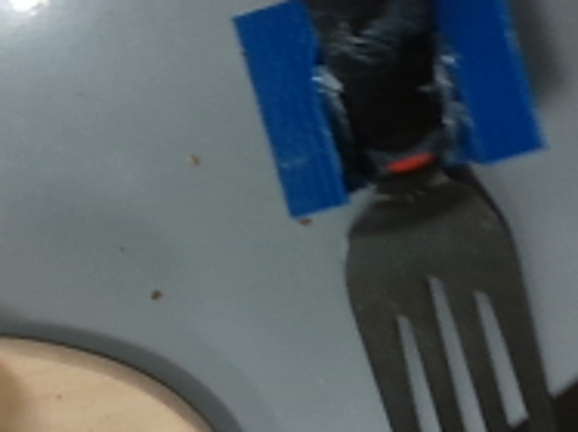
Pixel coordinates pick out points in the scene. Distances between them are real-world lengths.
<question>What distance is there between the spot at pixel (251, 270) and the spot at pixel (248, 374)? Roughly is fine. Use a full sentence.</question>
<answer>distance from the spot at pixel (251, 270) to the spot at pixel (248, 374) is roughly 3 cm</answer>
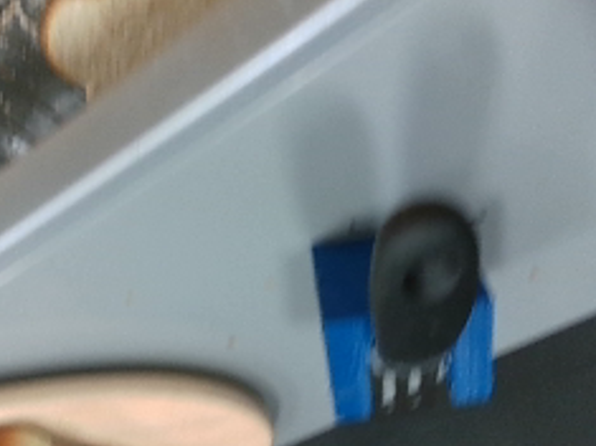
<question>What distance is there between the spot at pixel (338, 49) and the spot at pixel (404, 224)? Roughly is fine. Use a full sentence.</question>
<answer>distance from the spot at pixel (338, 49) to the spot at pixel (404, 224) is roughly 6 cm</answer>
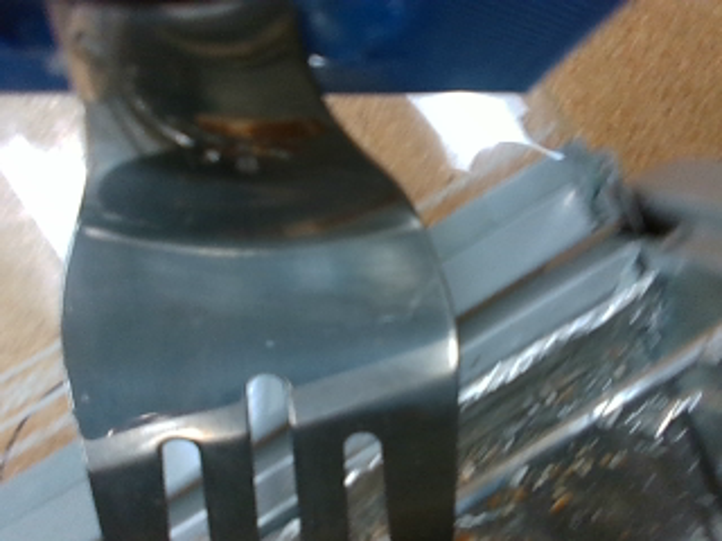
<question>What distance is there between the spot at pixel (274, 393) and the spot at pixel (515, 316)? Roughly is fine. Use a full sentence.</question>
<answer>distance from the spot at pixel (274, 393) to the spot at pixel (515, 316) is roughly 6 cm</answer>
